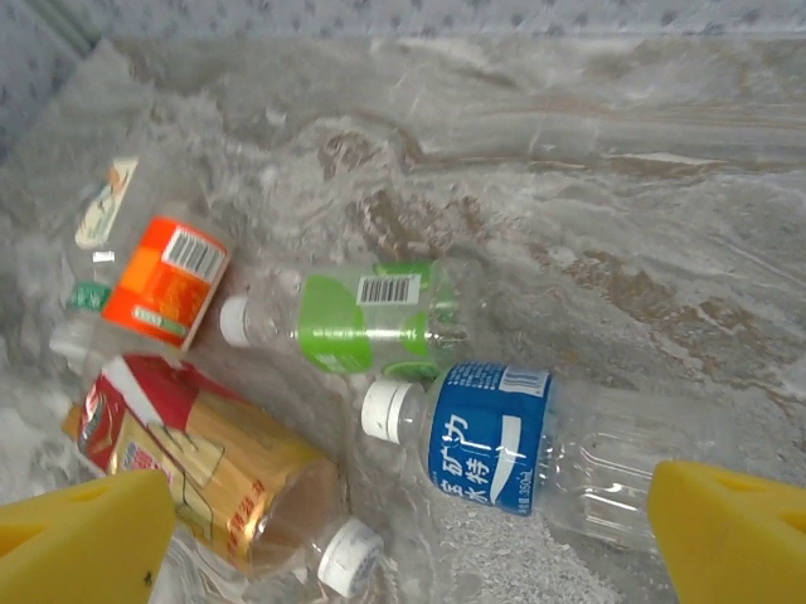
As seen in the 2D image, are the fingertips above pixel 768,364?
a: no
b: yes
a
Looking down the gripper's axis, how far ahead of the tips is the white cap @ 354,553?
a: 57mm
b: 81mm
b
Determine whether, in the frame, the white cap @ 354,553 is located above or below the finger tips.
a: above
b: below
b
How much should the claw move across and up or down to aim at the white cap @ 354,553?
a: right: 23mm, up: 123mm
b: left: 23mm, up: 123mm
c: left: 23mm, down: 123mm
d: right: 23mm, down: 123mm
c
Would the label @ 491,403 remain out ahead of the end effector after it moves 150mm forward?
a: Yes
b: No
b
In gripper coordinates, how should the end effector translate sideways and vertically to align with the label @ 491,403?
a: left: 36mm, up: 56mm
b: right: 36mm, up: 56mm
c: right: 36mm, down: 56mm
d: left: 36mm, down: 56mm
c
